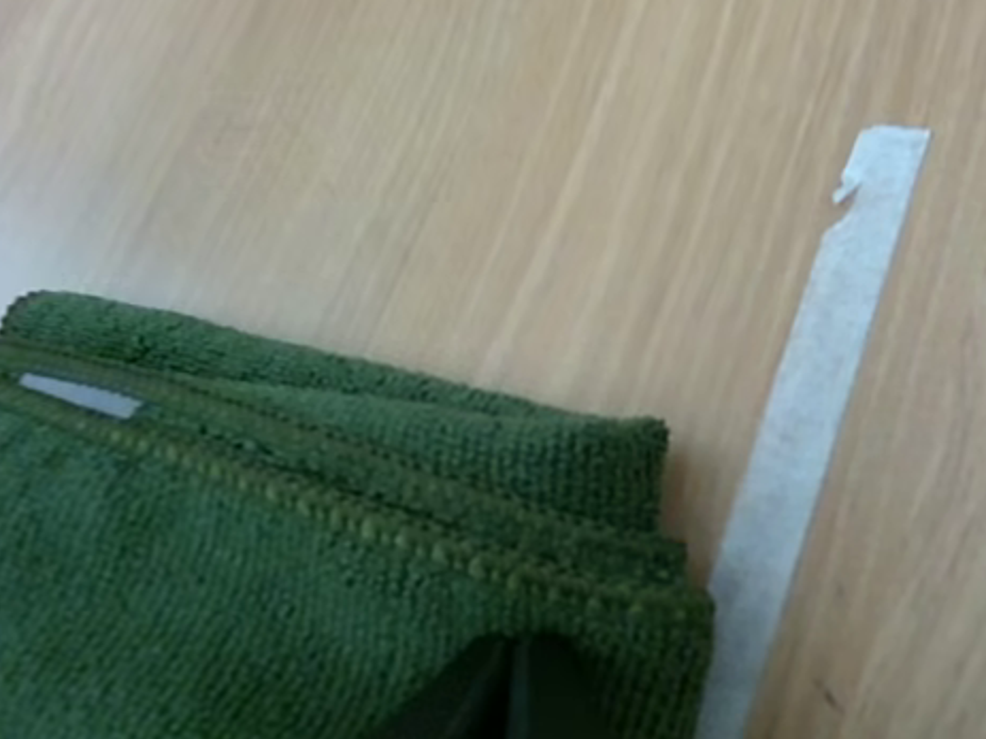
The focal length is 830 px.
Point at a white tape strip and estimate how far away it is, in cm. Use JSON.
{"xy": [810, 380], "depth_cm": 13.4}
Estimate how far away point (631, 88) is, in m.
0.161
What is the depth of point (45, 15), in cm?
22.8
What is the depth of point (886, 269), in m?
0.135
